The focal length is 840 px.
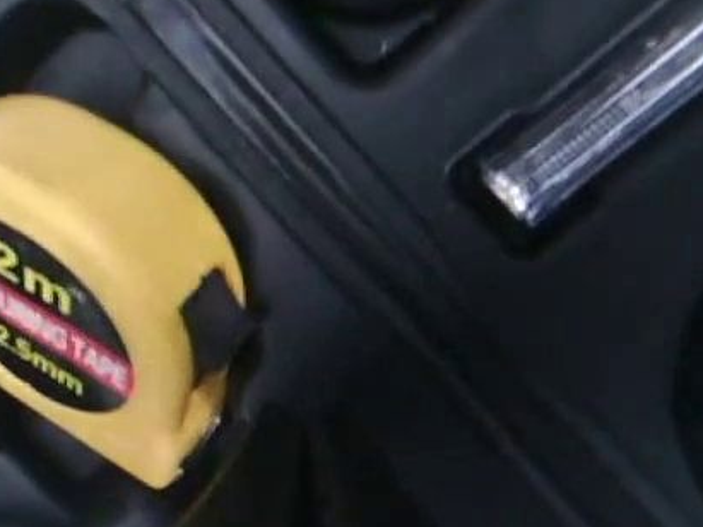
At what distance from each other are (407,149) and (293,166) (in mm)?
19

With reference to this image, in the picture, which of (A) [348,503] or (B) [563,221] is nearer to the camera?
(A) [348,503]

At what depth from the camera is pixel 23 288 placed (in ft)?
0.423

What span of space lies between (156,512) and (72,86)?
7.7cm

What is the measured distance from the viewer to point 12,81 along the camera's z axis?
143mm

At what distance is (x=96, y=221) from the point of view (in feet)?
0.391

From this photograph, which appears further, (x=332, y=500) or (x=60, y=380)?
(x=60, y=380)

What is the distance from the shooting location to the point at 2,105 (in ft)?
0.425

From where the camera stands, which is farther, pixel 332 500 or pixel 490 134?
pixel 490 134

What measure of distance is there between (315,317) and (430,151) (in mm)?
33

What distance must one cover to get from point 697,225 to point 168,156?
8.6 cm

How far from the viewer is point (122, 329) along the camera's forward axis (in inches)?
4.90

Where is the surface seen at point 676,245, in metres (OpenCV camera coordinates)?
(0.052, -0.003, 0.141)

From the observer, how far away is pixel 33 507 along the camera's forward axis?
0.512 ft

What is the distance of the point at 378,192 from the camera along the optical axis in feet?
0.458

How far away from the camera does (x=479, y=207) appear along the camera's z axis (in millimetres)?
140

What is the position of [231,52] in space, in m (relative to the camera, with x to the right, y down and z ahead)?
(-0.020, -0.034, 0.136)

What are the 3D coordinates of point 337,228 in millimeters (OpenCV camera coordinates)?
(-2, -6, 140)

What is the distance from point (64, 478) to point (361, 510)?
0.093m

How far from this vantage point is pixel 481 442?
0.473ft

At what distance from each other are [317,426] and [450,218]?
0.159 feet
